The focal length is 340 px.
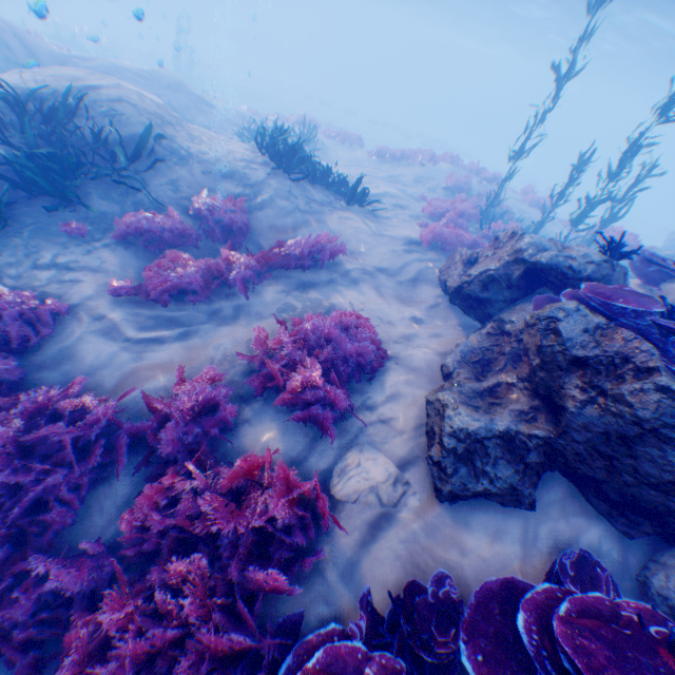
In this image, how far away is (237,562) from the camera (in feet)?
10.7

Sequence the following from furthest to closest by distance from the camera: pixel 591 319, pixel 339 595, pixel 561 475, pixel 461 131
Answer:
pixel 461 131
pixel 561 475
pixel 591 319
pixel 339 595

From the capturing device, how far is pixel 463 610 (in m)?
3.10

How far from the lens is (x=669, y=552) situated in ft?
11.1

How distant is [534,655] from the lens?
7.91 feet

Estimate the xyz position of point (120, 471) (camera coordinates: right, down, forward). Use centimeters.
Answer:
(-268, 167, 418)

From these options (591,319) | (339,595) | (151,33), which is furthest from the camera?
(151,33)

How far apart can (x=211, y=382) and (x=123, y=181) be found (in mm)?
4697

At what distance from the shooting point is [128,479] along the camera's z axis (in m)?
4.16

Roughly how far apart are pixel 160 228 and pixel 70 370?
2.96 meters

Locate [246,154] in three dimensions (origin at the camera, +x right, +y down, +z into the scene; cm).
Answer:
(-251, -504, 930)

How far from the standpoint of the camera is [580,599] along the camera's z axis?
2.51m

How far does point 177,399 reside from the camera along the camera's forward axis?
4.52 m

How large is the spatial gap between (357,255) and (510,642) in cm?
715

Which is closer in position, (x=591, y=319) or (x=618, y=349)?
(x=618, y=349)

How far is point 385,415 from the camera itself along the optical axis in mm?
4676

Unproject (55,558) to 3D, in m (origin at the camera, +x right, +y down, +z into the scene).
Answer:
(-2.88, 2.26, 3.45)

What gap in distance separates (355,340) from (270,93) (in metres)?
43.6

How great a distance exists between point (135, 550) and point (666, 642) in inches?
175

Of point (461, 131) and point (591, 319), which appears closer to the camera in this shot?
point (591, 319)

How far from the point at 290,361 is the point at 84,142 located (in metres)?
6.18

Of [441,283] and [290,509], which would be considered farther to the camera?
[441,283]

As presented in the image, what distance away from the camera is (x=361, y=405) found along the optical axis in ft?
15.9
